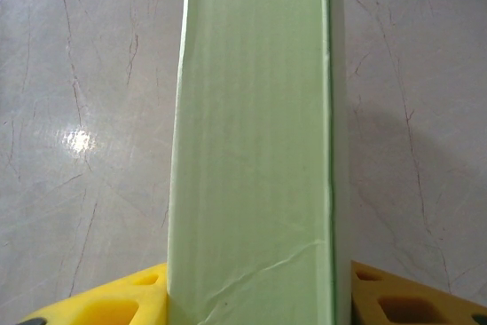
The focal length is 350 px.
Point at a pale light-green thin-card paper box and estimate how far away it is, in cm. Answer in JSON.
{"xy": [258, 285], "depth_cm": 7.1}
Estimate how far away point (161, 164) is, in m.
0.188
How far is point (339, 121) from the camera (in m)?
0.080
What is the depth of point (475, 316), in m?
0.063
